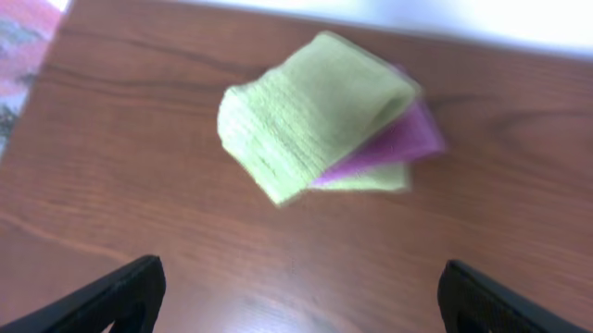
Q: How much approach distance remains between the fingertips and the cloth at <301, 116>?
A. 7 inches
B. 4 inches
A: A
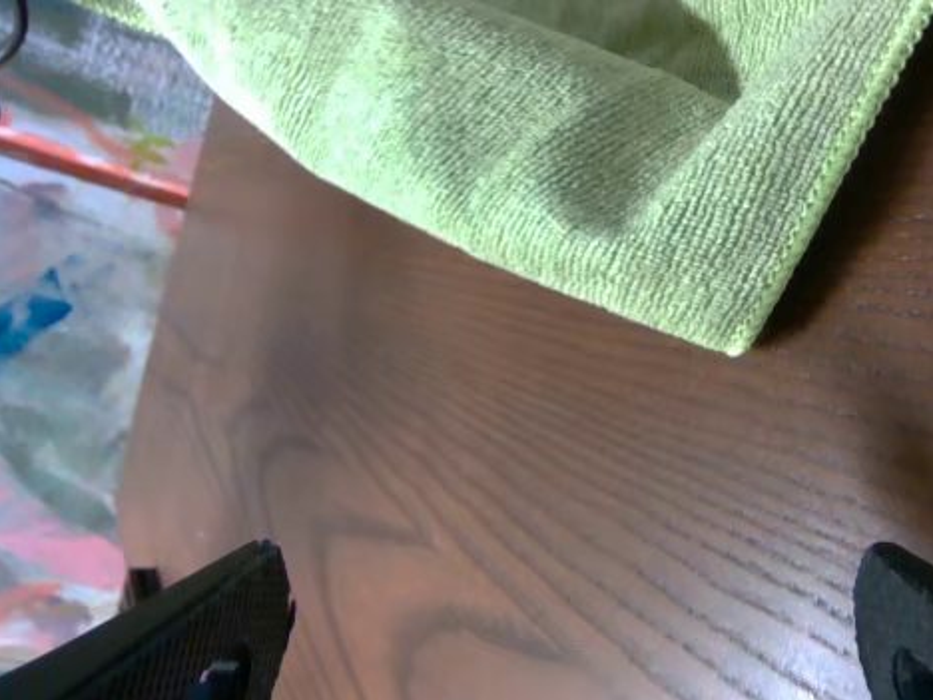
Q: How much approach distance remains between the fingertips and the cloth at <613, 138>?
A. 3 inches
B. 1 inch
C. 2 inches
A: A
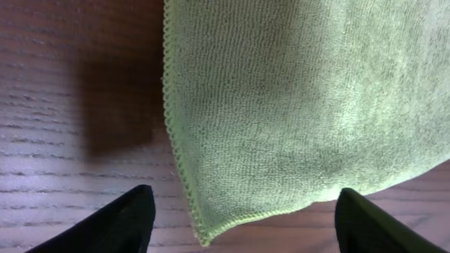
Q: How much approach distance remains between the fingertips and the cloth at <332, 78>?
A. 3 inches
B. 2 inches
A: A
